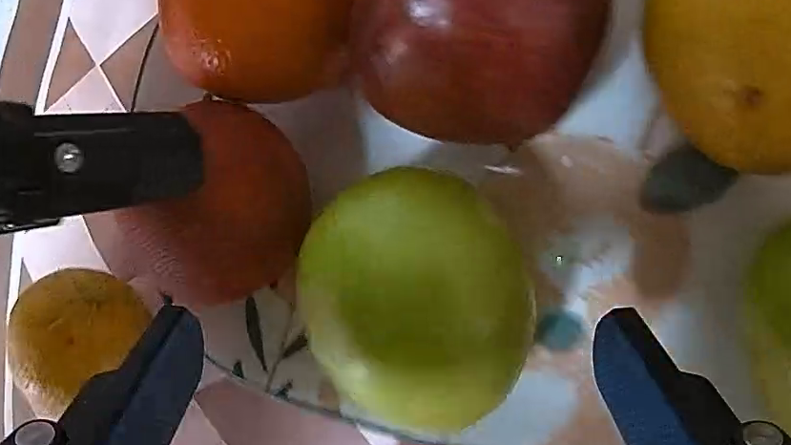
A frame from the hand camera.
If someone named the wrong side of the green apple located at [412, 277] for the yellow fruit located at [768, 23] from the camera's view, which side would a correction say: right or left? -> Right.
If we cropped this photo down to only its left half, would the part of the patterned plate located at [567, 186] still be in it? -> No.
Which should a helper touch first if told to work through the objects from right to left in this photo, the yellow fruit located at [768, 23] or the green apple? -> The yellow fruit.
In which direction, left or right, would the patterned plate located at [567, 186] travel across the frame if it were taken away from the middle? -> Right.
